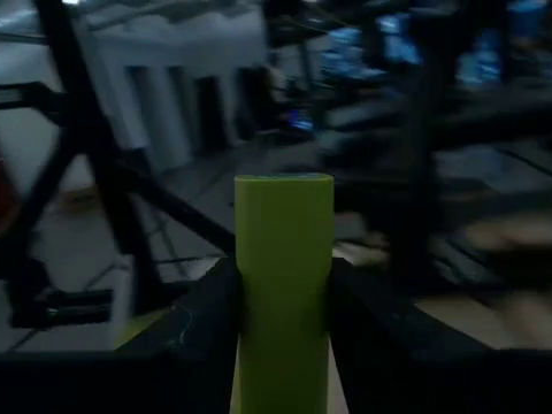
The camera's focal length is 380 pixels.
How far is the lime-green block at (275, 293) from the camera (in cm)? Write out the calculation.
Real size ≈ 2.0 cm
Edges: (244, 293), (324, 294)
Size in pixels = √((324 − 244)² + (294 − 293)²) = 80 px
Distance = focal length × real size ÷ size in pixels = 380 × 2.0 ÷ 80 = 9.5 cm
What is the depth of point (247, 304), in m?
0.093
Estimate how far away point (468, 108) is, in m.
0.739
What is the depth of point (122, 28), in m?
5.200
